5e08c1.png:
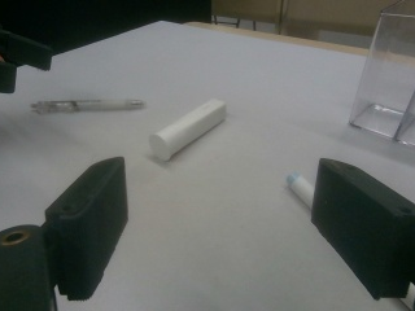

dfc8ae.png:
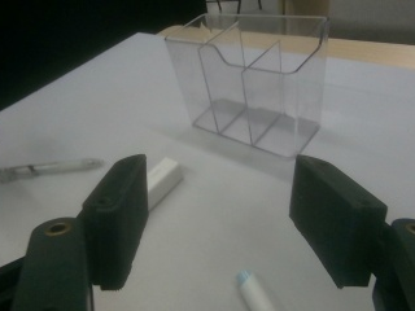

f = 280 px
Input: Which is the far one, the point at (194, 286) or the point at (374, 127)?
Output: The point at (374, 127).
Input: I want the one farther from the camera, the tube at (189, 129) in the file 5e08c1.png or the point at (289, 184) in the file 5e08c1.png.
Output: The tube at (189, 129) in the file 5e08c1.png.
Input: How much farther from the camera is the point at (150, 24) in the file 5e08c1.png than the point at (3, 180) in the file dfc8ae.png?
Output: 0.308 meters.
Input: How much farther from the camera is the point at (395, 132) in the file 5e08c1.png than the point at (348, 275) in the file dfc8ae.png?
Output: 0.184 meters.
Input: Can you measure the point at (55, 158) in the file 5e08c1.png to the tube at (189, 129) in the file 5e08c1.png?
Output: Roughly 0.134 meters.
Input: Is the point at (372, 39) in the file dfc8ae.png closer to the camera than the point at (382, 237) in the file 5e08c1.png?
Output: No.
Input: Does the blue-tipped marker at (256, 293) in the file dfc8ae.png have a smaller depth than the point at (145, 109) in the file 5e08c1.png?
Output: Yes.
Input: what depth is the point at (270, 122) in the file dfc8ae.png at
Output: Roughly 0.242 meters.
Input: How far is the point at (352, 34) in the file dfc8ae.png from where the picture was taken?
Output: Roughly 1.826 meters.
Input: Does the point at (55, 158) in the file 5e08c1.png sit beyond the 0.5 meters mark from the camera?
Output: No.
